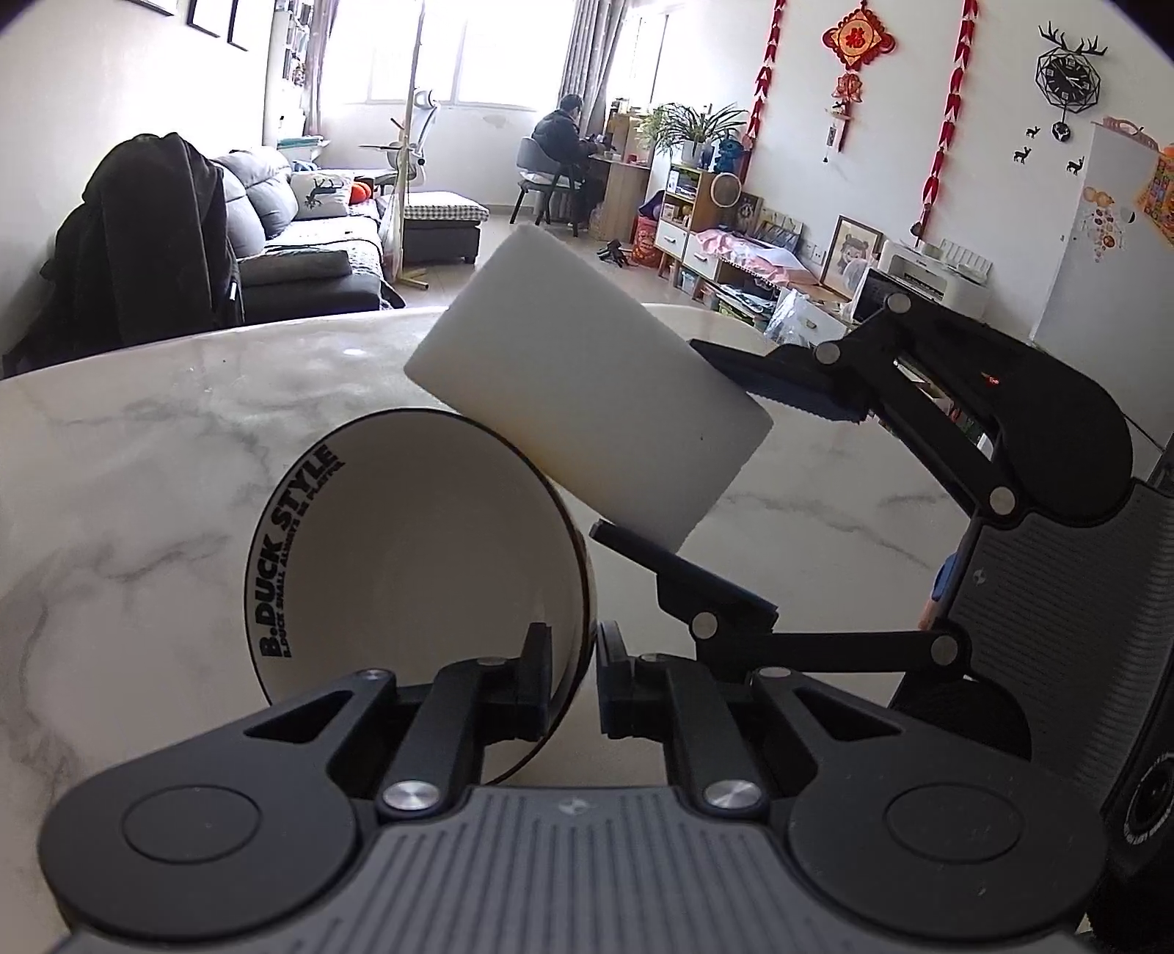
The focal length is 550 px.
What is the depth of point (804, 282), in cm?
237.6
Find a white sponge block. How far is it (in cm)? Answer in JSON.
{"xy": [540, 352], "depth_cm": 15.2}
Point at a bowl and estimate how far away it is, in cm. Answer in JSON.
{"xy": [409, 548], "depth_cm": 16.6}
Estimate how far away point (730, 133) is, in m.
2.73
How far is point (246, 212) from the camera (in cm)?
162.6
